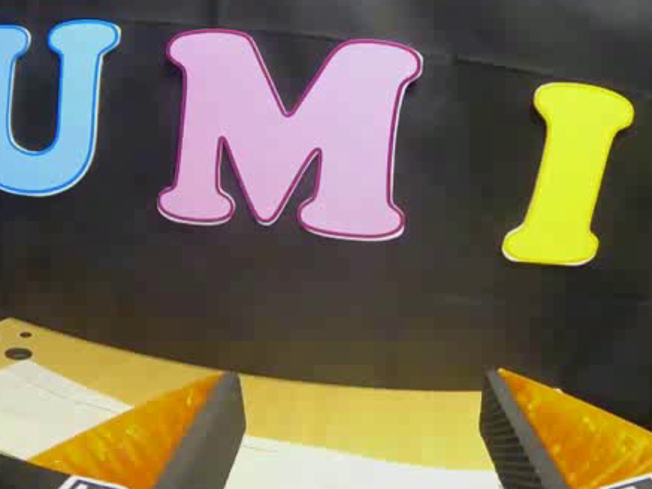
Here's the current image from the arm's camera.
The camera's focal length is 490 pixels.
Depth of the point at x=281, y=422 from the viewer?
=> About 67.6 centimeters
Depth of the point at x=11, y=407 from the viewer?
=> About 54.4 centimeters
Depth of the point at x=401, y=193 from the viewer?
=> About 63.7 centimeters
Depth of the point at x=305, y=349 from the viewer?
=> About 73.3 centimeters
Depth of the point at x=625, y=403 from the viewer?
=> About 75.6 centimeters
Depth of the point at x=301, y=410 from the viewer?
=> About 71.8 centimeters
